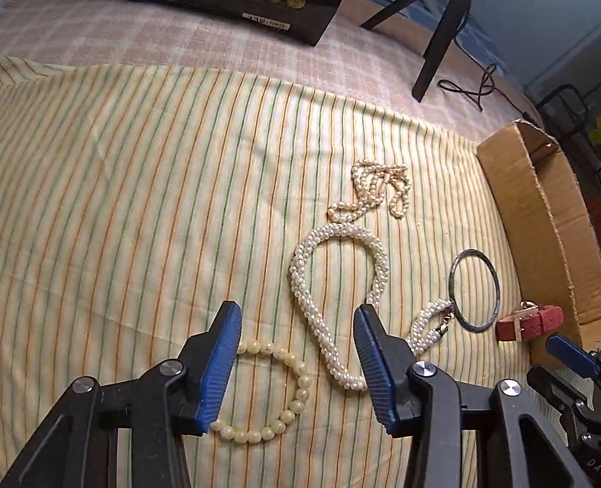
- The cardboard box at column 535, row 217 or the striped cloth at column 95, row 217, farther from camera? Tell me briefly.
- Looks like the cardboard box.
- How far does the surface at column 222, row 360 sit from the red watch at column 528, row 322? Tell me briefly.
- Looks like 23.1 cm.
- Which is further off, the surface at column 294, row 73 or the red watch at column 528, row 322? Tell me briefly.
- The surface at column 294, row 73, by depth.
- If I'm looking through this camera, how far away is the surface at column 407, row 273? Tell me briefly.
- About 20.2 cm from the camera.
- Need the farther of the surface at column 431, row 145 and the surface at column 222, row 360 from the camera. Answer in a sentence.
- That's the surface at column 431, row 145.
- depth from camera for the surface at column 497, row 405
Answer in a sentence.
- I'd say 6.0 cm.
